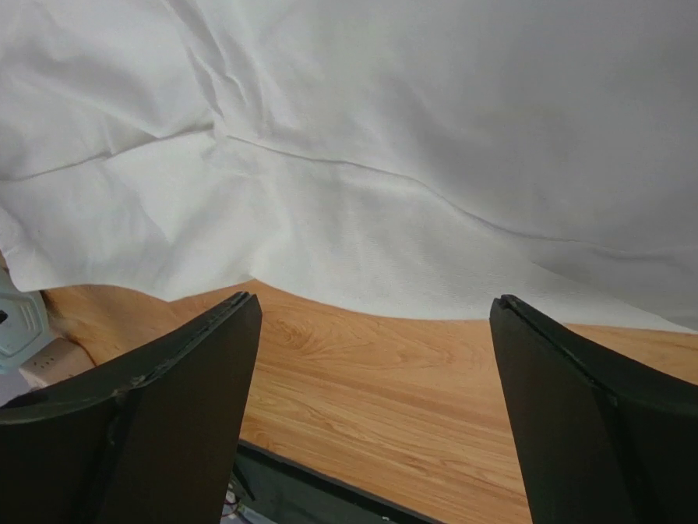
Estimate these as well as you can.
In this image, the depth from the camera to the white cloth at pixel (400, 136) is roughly 179 millimeters.
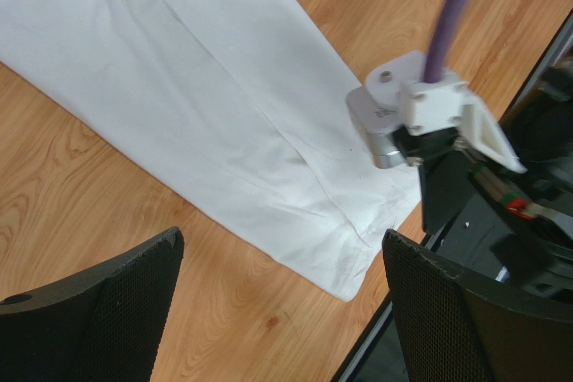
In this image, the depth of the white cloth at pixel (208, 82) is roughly 319 millimeters.
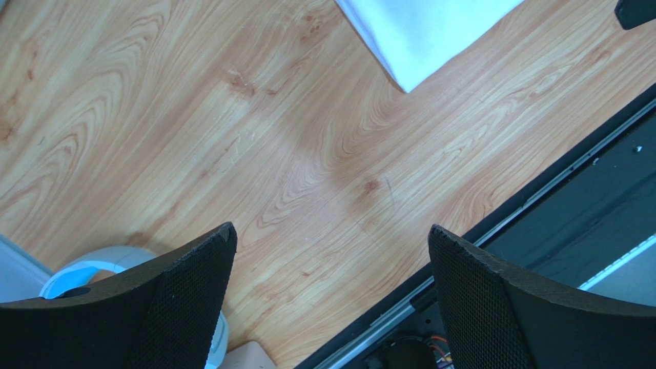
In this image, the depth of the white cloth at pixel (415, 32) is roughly 306 millimeters.
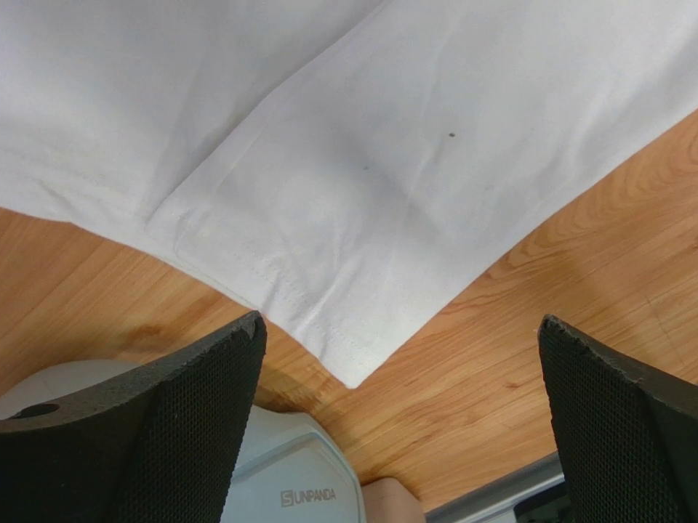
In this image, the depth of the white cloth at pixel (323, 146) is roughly 177 millimeters.
